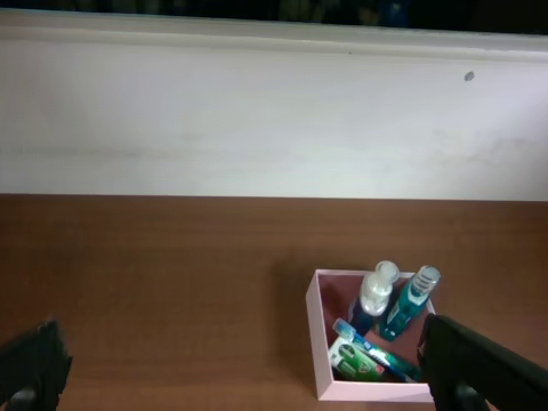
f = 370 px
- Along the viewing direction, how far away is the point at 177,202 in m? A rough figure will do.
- 0.85 m.
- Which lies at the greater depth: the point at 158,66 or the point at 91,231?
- The point at 91,231.
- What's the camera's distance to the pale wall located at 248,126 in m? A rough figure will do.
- 0.74 m.
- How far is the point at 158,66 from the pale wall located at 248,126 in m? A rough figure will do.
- 0.20 m.
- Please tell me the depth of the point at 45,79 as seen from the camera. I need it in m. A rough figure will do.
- 0.63 m.
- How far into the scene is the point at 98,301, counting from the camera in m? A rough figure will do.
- 0.66 m.
